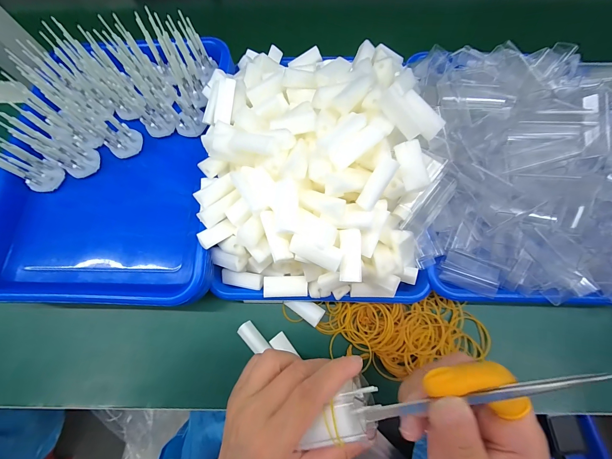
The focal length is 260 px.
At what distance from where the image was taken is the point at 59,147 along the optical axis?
0.304m

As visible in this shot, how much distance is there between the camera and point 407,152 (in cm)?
23.4

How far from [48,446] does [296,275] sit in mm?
991

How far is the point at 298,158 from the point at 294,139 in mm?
21

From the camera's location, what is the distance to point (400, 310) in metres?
0.282

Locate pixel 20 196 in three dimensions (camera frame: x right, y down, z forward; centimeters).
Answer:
(-33.3, -3.9, 30.7)

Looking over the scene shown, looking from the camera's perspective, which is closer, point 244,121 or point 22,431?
point 244,121

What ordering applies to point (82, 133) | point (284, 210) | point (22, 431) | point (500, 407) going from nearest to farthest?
point (500, 407) → point (284, 210) → point (82, 133) → point (22, 431)

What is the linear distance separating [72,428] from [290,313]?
1140mm

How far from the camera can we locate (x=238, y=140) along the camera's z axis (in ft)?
0.805

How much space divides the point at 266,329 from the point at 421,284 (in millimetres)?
175

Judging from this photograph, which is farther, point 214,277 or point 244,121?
point 214,277

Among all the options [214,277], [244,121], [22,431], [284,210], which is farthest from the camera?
[22,431]

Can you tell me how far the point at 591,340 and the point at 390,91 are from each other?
36.4cm

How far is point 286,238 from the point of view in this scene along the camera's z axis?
0.221m

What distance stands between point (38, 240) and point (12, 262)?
3.2 cm

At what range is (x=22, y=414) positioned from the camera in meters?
0.608

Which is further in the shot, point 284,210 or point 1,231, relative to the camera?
point 1,231

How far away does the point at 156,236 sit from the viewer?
38.1 centimetres

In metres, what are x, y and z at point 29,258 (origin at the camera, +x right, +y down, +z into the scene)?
(-0.319, 0.033, 0.303)

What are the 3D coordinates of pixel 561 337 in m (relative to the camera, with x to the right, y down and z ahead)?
(0.298, 0.126, 0.306)

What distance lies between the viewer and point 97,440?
3.069 feet

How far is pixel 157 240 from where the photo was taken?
0.382 meters
